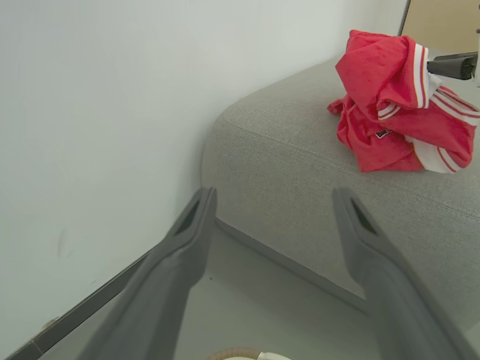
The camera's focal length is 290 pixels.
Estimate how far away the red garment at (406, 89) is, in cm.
37.6
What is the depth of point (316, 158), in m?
0.449
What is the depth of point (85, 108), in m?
0.390
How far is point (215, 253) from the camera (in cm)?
66.3
